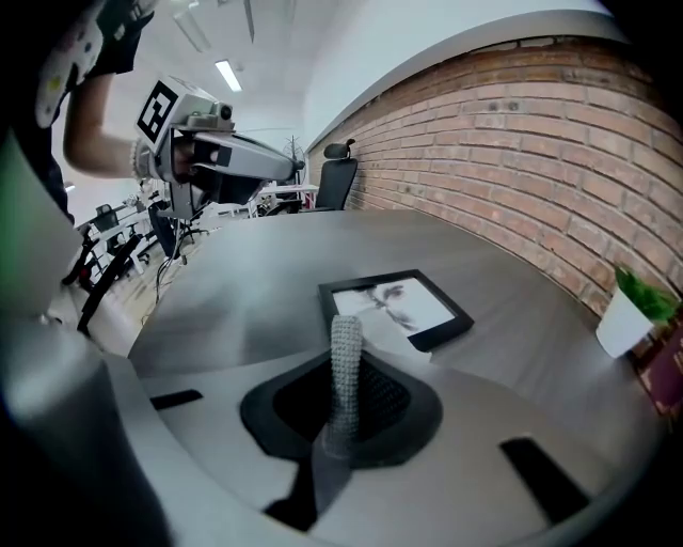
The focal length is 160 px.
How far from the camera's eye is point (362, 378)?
8.3 centimetres

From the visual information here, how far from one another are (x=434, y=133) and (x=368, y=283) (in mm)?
755

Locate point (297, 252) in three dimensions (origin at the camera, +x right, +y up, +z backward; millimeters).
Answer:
(-94, 30, -299)

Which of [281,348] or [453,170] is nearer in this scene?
[281,348]

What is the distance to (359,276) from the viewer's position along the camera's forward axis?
241 millimetres

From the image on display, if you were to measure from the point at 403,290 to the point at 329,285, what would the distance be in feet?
0.318

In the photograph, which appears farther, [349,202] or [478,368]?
[349,202]

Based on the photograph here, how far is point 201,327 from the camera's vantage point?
14.0 centimetres

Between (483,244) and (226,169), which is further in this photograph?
(483,244)

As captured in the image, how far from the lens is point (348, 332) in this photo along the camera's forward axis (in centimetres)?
9.2

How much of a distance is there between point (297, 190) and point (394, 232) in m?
1.556

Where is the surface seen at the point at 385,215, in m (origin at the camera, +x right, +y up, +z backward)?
(0.149, 0.201, -0.585)

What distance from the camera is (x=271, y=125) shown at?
300.9cm

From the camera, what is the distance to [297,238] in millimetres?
358

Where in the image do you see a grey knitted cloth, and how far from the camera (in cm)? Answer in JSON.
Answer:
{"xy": [344, 377], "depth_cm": 8.2}

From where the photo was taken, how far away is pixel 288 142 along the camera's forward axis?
3.341 metres

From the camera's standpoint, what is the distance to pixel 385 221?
1.666 ft

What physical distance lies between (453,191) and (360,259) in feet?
1.747
